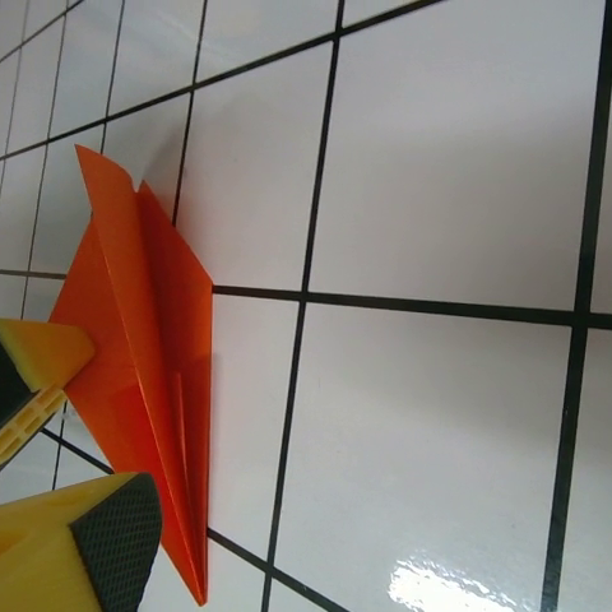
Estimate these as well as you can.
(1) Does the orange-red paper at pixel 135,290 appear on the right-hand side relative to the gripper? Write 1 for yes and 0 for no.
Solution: 0
